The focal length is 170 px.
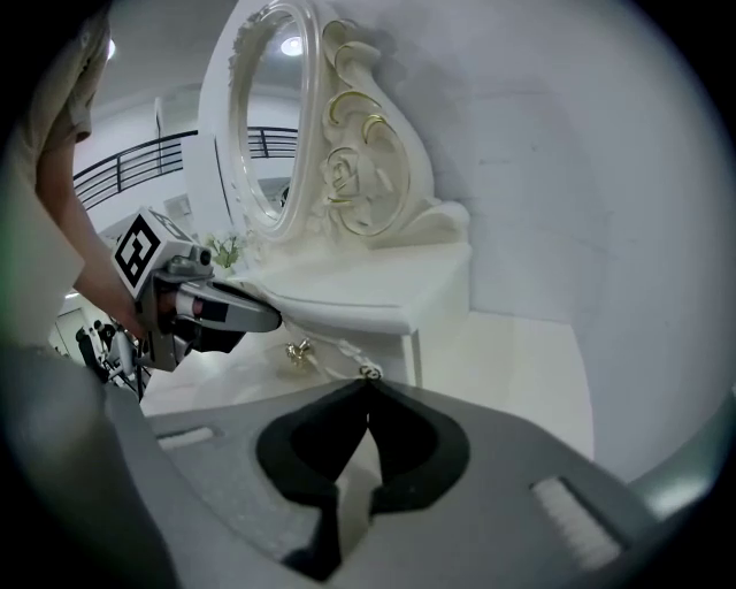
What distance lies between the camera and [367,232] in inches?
8.29

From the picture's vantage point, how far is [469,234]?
0.166 meters

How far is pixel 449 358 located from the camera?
14.5cm

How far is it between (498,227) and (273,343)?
1.041ft

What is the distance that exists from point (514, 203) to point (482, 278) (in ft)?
0.288

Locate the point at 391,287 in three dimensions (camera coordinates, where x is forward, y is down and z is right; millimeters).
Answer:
(90, -3, 11)

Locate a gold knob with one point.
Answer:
(299, 352)

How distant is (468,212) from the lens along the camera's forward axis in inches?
6.21

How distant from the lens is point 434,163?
0.157 metres

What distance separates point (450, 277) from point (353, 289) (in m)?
0.058

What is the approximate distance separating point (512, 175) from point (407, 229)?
0.387ft

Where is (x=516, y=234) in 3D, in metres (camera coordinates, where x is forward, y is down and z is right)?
(0.135, -0.057, 0.144)

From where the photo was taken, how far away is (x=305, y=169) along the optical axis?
0.220m

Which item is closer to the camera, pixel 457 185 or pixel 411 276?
pixel 411 276

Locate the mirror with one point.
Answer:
(269, 127)

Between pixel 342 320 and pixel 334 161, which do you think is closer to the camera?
pixel 342 320

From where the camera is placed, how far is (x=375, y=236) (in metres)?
0.203

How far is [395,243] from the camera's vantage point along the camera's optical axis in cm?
19.4

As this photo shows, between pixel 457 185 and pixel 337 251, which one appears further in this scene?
pixel 337 251
